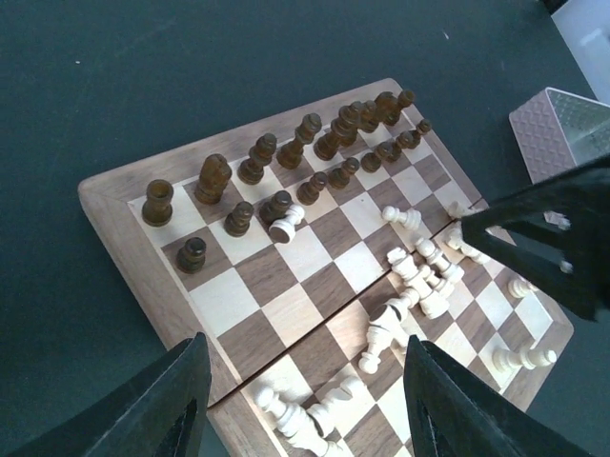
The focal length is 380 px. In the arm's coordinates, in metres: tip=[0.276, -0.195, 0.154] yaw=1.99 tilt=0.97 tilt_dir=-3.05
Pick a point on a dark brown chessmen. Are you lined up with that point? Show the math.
Dark brown chessmen: at (157, 209)
Spot straight below the gripper: (212, 384)
Gap right in the picture ≈ -0.043 m
Gap up in the picture ≈ 0.085 m
Picture right, in the arm's axes = (cos(yaw), sin(yaw)) = (cos(1.99), sin(1.99)) = (-0.407, 0.913)
Picture up, in the arm's axes = (-sin(yaw), cos(yaw)) = (-0.913, -0.407)
Move = gap right × picture right + gap up × picture up = -0.043 × (-0.407, 0.913) + 0.085 × (-0.913, -0.407) = (-0.060, -0.074) m
New position = tip + move = (0.276, -0.195) + (-0.060, -0.074) = (0.216, -0.269) m
Distance to move = √((-0.060)² + (-0.074)²) = 0.095 m
Lined up (within 0.02 m)? 0.095 ≥ 0.02, so no
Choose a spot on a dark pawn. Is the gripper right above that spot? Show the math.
Dark pawn: at (192, 254)
Spot straight below the gripper: (212, 384)
Gap right in the picture ≈ -0.022 m
Gap up in the picture ≈ 0.060 m
Picture right, in the arm's axes = (cos(yaw), sin(yaw)) = (cos(1.99), sin(1.99)) = (-0.407, 0.913)
Picture up, in the arm's axes = (-sin(yaw), cos(yaw)) = (-0.913, -0.407)
Move = gap right × picture right + gap up × picture up = -0.022 × (-0.407, 0.913) + 0.060 × (-0.913, -0.407) = (-0.046, -0.045) m
New position = tip + move = (0.276, -0.195) + (-0.046, -0.045) = (0.230, -0.240) m
Distance to move = √((-0.046)² + (-0.045)²) = 0.064 m
Lined up (within 0.02 m)? 0.064 ≥ 0.02, so no
